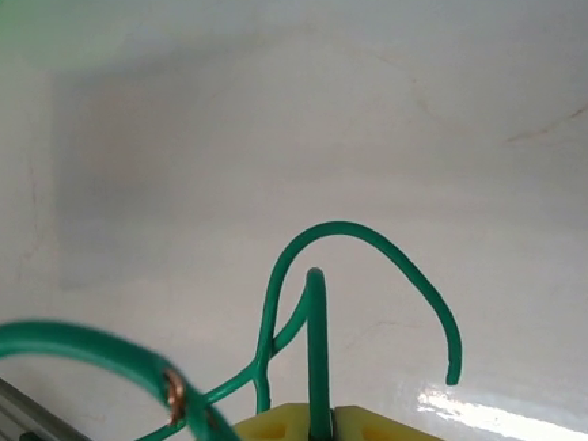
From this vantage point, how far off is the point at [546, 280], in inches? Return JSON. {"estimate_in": 6.8}
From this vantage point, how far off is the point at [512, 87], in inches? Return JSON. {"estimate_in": 7.0}
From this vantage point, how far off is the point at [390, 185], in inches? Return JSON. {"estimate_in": 8.4}
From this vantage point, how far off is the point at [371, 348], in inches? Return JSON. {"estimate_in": 8.9}
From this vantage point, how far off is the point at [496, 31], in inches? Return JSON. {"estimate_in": 7.1}
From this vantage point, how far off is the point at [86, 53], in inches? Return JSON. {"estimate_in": 15.4}
